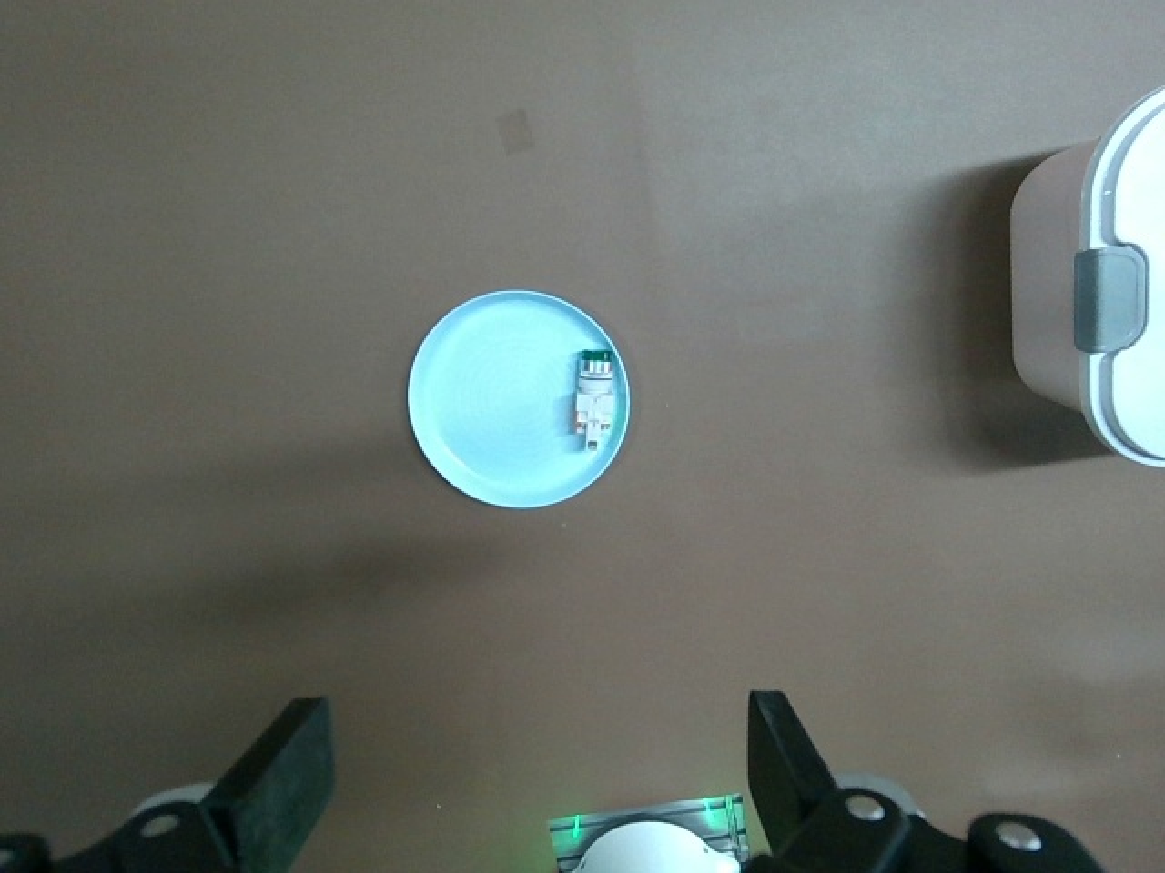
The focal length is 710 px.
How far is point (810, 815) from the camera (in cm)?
10.9
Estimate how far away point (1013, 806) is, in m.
0.70
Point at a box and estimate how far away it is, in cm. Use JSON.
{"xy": [1122, 291], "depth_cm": 43.3}
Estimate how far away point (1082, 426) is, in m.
0.61
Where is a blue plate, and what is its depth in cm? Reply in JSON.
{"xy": [492, 401], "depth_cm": 60.1}
